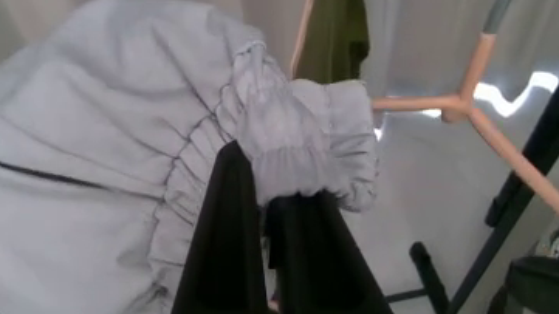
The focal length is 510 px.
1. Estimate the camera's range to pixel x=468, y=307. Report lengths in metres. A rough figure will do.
1.30 metres
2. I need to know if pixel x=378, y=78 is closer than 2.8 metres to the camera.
yes
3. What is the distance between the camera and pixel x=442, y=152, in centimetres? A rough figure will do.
158 centimetres
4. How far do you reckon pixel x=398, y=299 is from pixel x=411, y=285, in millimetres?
55 millimetres
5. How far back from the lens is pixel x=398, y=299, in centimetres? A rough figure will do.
131 centimetres
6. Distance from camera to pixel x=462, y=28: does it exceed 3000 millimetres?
no
